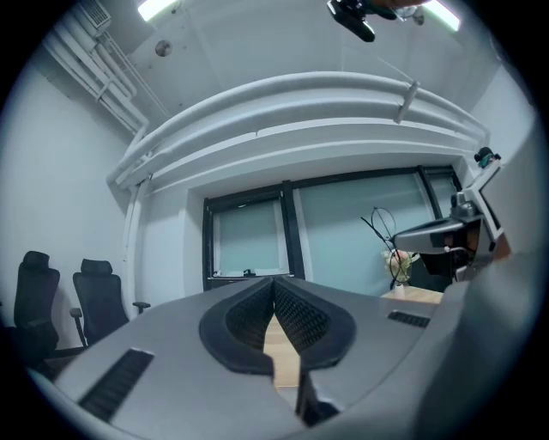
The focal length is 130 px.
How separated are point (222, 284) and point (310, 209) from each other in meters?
1.13

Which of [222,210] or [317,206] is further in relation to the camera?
[222,210]

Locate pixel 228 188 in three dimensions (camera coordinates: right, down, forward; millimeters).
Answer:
(-452, -291, 1255)

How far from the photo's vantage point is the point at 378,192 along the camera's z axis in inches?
44.78

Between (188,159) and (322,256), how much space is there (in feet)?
5.18

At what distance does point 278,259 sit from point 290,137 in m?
1.08

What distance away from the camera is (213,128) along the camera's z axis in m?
0.80

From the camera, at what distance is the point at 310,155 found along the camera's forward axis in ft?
3.21

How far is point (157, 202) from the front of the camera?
1.24 m

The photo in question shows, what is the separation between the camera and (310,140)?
100.6 centimetres

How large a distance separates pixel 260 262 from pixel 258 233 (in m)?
0.28

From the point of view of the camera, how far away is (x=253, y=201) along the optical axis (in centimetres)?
128.3

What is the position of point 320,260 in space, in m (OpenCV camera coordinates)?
(0.424, 0.392, 1.092)

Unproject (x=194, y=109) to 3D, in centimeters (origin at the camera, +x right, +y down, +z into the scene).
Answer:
(-51.6, -70.5, 62.0)

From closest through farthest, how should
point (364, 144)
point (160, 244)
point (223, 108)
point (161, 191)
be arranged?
point (223, 108)
point (364, 144)
point (160, 244)
point (161, 191)

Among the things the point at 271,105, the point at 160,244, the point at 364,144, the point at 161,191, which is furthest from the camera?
the point at 161,191

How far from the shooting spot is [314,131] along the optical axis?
36.30 inches

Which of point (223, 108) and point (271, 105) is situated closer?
point (223, 108)

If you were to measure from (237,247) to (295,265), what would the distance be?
0.61 meters

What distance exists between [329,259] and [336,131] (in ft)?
3.66

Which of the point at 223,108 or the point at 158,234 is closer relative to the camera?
the point at 223,108

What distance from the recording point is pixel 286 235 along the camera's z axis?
1130 mm

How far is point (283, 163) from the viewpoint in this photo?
100.1 centimetres
